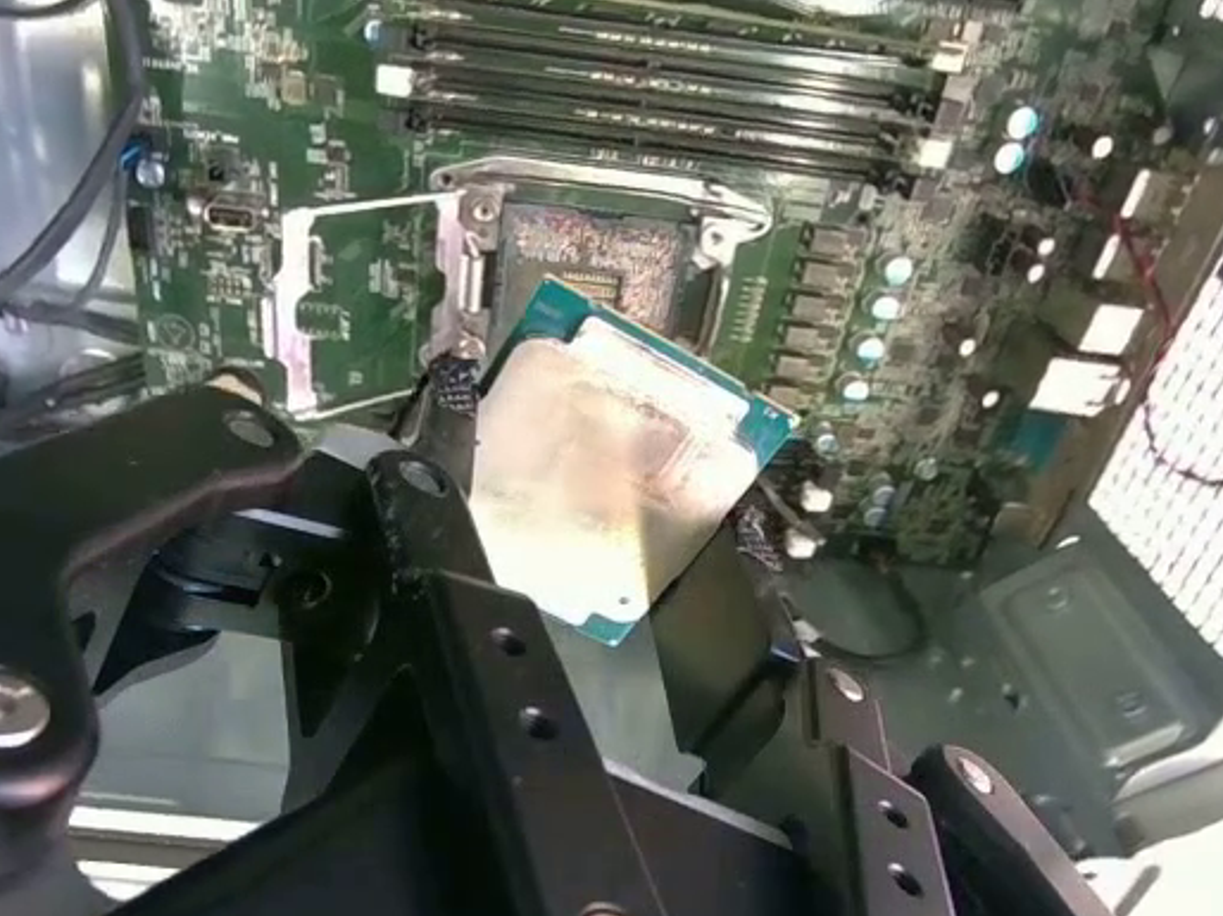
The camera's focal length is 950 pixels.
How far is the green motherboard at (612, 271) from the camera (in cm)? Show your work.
Physical size ≈ 29.3 cm
Opposite edges: (136, 271), (1098, 271)
Size in the image = 1098 - 136 = 962 px
Depth = focal length * physical size / size in the image = 950 * 29.3 / 962 = 28.9 cm
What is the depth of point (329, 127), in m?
0.27
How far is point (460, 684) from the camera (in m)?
0.08
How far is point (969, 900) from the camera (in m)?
0.10
